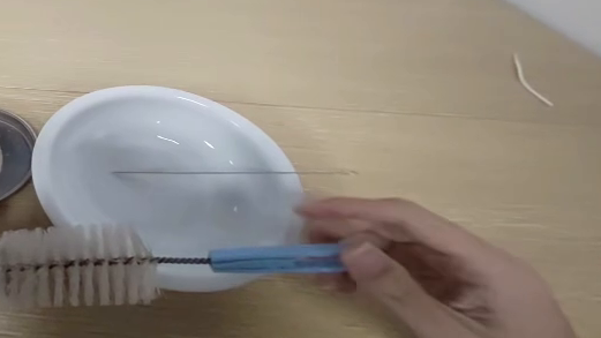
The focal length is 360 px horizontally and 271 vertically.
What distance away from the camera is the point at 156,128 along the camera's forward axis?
1.006 ft

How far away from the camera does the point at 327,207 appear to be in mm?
269

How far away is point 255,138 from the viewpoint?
0.352 meters

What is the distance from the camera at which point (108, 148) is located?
0.294m

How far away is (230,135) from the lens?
0.344 metres

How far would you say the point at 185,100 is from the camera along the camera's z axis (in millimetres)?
321

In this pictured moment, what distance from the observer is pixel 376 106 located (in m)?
0.545

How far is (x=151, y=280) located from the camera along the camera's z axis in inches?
8.79

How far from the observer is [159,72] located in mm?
422

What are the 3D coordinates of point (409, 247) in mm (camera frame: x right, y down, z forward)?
(49, 51, 298)
